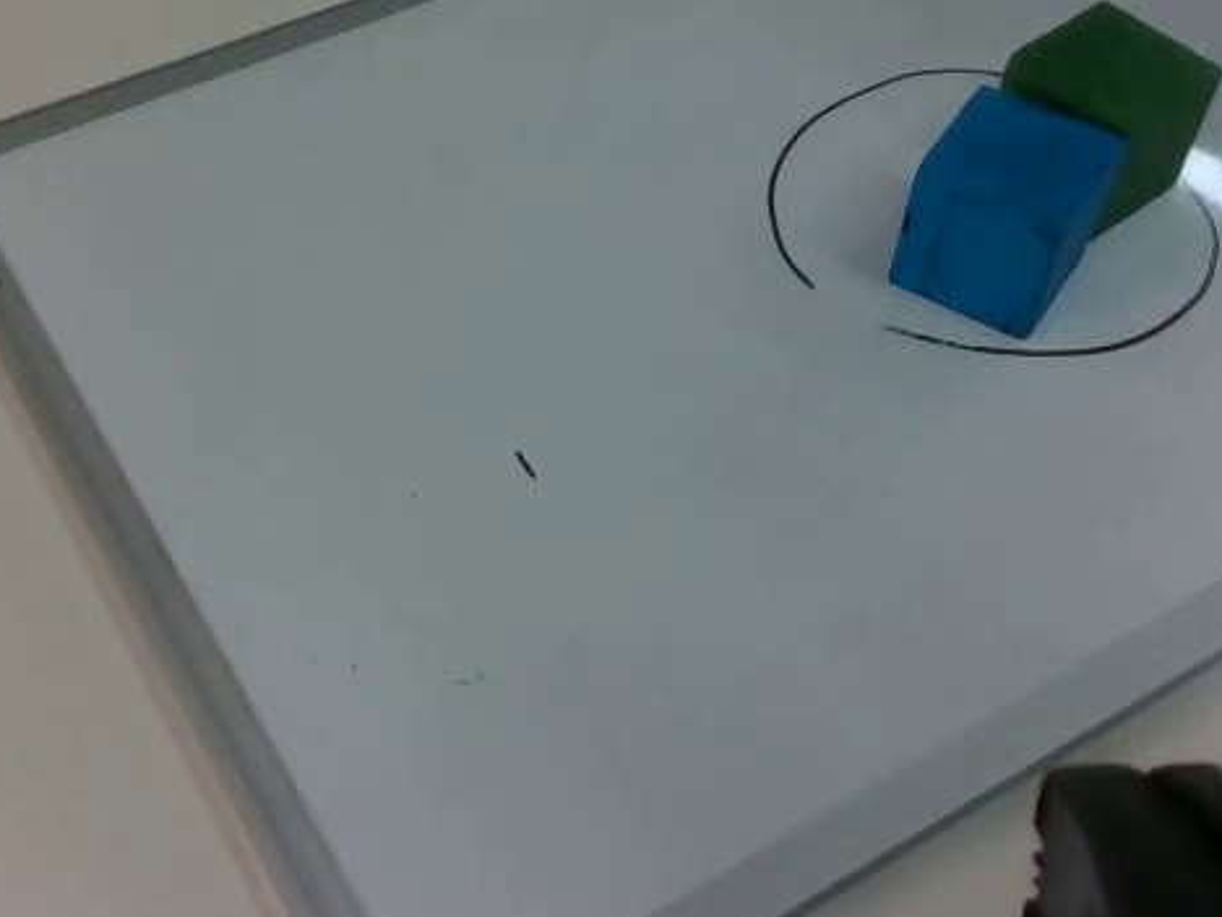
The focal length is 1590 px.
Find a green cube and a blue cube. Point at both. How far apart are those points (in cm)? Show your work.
Green cube: at (1106, 69), depth: about 51.7 cm
Blue cube: at (1012, 191), depth: about 48.4 cm
Gap across the image: about 6.0 cm
Depth gap = 51.7 - 48.4 = 3.3 cm
Straight-line distance = sqrt(gap across the image^2 + depth gap^2) = sqrt(6.0^2 + 3.3^2) = 6.8 cm
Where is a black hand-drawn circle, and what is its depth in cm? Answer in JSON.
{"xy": [1001, 350], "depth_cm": 51.3}
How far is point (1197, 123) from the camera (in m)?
0.53
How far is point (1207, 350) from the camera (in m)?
0.51
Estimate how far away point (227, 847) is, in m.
0.41
